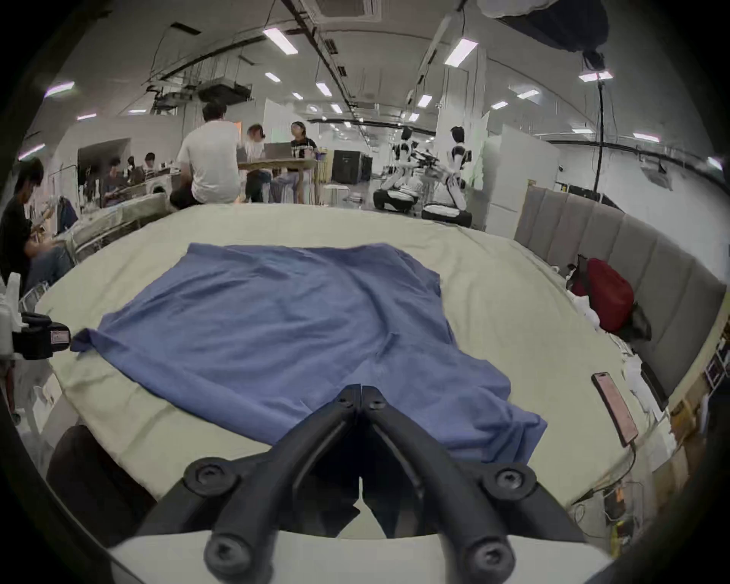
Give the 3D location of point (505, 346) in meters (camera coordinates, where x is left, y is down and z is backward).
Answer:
(-0.229, 0.088, -0.298)

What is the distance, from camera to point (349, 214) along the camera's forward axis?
930 millimetres

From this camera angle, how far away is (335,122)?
19.684 ft

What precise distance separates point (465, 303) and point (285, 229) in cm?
57.5

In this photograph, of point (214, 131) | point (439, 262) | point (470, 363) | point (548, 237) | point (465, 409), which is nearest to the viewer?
point (465, 409)

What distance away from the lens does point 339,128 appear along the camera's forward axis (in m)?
6.116

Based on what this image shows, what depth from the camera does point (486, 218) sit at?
105.63 inches

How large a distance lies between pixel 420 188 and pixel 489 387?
4.030 m

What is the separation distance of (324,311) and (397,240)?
0.429 m

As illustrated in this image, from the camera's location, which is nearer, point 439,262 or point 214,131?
point 439,262

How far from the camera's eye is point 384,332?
11.42 inches

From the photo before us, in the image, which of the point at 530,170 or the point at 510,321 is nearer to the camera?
the point at 510,321

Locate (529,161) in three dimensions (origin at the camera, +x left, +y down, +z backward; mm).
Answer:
(-2268, -1806, -2059)

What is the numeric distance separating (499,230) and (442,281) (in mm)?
2991

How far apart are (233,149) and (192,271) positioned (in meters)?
1.515

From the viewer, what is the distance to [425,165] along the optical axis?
2916mm

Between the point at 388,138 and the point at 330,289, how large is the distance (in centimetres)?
778.3

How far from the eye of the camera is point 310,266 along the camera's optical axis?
435 mm

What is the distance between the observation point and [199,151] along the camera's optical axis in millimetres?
1045

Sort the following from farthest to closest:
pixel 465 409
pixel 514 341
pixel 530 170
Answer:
1. pixel 530 170
2. pixel 514 341
3. pixel 465 409

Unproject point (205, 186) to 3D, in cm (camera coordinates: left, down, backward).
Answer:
(117.7, -78.2, -118.3)

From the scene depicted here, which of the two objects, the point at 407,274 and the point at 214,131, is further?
the point at 214,131

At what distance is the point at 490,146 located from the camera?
8.180ft
